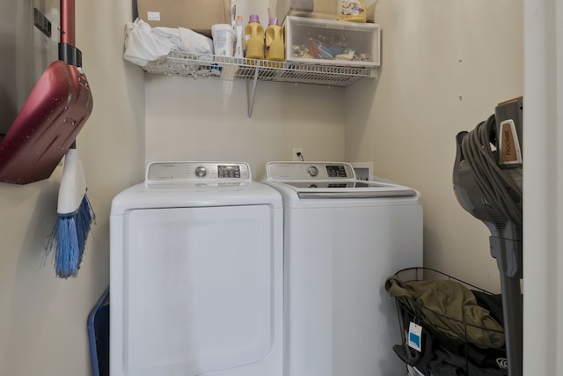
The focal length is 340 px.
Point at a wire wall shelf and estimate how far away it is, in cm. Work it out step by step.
Pixel: (259, 70)
Endpoints: (142, 67), (375, 76)
Apparent span = sqrt((375 - 142)**2 + (76 - 67)**2) = 233 px
Real span ~ 138.7 cm
Distance = focal length * real span / apparent span = 340 * 138.7 / 233 = 202.4 cm
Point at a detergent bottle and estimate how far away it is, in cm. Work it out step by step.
Pixel: (239, 40)
Endpoints: (239, 16), (239, 62)
Apparent span = 62 - 16 = 46 px
Real span ~ 25.6 cm
Distance = focal length * real span / apparent span = 340 * 25.6 / 46 = 189.2 cm
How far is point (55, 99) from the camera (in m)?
0.811
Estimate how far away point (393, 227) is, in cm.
143.7
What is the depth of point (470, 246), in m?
1.390
